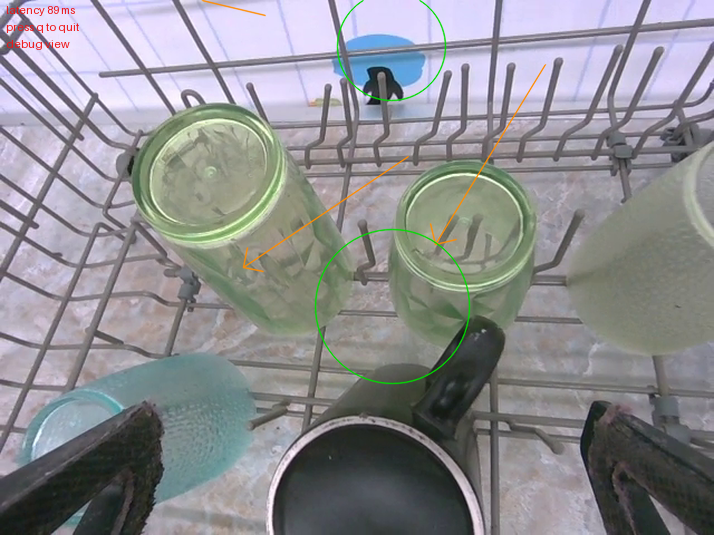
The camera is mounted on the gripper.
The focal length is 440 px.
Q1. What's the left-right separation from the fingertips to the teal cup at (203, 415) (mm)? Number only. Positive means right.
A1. -81

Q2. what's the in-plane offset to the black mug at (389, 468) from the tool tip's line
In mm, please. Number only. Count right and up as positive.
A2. +8, -59

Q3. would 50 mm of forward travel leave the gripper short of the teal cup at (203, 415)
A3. Yes

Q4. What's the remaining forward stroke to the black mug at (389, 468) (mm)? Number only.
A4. 38

